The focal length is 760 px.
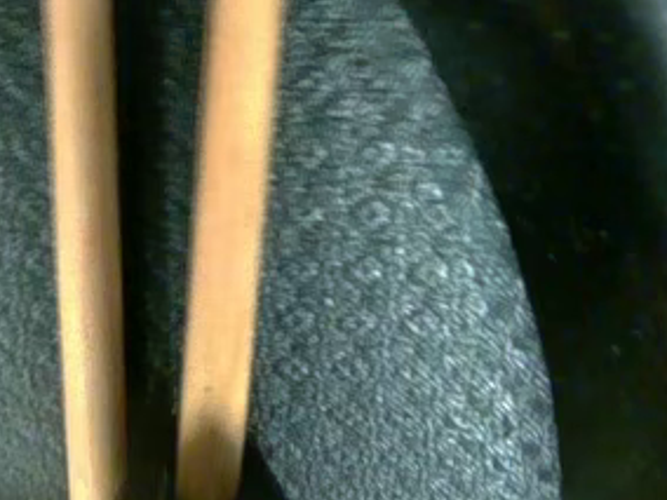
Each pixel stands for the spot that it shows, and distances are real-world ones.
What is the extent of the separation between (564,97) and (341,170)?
0.021 meters

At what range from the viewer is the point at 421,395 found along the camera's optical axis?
9.2 centimetres

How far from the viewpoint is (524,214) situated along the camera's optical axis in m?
0.080

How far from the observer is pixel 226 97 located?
2.67 inches

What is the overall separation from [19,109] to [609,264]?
0.059 meters

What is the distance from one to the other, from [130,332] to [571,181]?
0.156 ft

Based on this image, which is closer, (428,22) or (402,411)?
(428,22)

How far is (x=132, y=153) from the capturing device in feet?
0.241

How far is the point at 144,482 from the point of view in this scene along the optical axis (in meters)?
0.083

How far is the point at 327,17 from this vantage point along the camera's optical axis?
0.070 metres

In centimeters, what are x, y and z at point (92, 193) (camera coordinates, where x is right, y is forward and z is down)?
(-2.4, 7.2, -0.6)

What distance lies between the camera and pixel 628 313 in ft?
0.257

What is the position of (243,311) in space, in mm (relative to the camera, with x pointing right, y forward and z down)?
(-9, 77, 6)

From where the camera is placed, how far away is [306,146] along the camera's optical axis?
7.6 cm

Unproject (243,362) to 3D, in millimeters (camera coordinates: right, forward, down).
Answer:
(-10, 79, 12)

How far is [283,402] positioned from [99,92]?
43 mm

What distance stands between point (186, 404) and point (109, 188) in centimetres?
2.5

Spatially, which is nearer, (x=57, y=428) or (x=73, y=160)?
(x=73, y=160)

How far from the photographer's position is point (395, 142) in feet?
0.250
